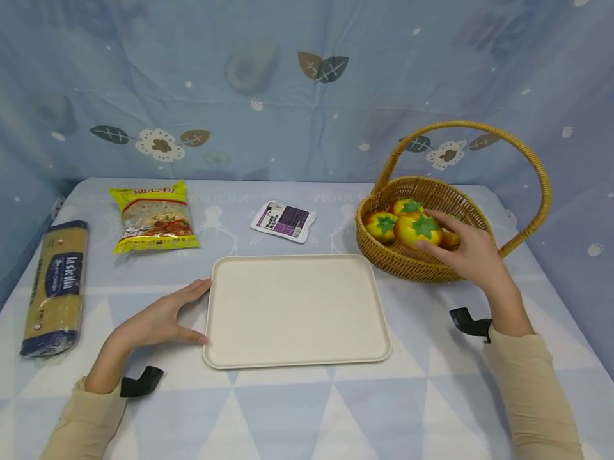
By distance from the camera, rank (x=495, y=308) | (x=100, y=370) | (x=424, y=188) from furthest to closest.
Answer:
(x=424, y=188) → (x=495, y=308) → (x=100, y=370)

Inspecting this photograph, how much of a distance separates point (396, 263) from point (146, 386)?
453 mm

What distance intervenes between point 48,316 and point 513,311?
2.203ft

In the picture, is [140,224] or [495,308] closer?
[495,308]

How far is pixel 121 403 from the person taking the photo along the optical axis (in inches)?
15.39

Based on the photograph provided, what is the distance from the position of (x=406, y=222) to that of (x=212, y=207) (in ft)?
1.35

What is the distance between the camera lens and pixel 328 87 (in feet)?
1.77

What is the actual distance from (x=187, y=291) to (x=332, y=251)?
290mm

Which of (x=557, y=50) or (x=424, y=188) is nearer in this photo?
(x=557, y=50)

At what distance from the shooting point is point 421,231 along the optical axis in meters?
0.48

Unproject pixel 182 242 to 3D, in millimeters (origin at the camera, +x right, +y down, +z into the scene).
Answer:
(-240, 27, 569)

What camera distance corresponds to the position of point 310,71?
50.7 centimetres

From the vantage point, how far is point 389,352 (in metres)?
0.51

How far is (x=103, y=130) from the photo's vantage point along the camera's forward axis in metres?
0.58

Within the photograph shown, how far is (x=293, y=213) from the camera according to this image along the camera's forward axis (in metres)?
0.67

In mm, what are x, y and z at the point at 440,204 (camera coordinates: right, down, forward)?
(297, -64, 693)

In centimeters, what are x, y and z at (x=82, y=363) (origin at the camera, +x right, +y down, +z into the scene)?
(-34.4, 22.8, 44.6)

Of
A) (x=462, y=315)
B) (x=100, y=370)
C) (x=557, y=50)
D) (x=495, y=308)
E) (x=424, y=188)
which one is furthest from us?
(x=424, y=188)

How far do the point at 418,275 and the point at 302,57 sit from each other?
0.47 meters

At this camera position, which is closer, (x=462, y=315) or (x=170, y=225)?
(x=462, y=315)

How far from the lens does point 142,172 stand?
68.3 cm

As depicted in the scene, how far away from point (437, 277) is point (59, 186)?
828 millimetres

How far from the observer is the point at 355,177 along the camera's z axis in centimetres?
74.3
